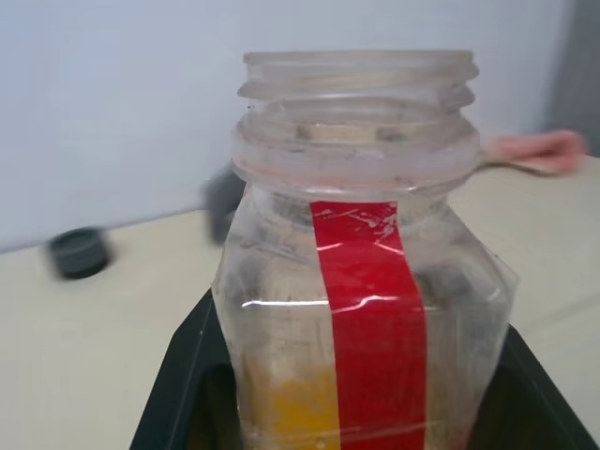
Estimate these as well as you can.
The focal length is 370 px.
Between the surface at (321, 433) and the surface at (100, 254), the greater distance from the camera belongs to the surface at (100, 254).
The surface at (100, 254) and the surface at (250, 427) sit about 415 millimeters from each other.
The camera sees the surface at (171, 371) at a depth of 62 millimeters.
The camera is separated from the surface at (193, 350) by 65 millimeters.
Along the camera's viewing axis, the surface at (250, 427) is 65 millimeters out.
